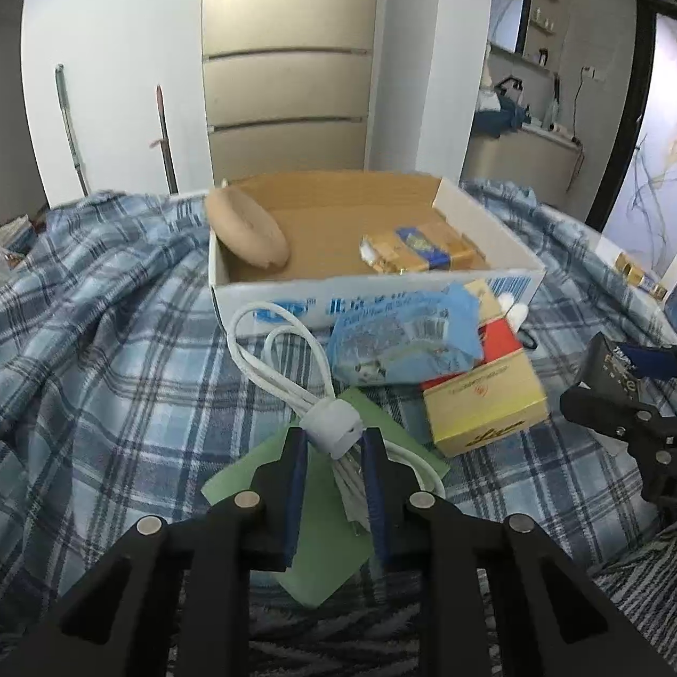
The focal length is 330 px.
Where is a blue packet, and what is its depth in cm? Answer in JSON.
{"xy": [414, 337], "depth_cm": 14.6}
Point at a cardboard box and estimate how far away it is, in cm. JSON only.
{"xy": [323, 212], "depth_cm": 31.3}
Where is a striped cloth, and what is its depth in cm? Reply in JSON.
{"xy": [86, 405], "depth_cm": 14.0}
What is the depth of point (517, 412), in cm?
12.4
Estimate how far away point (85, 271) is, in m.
0.217
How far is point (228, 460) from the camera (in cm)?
14.8
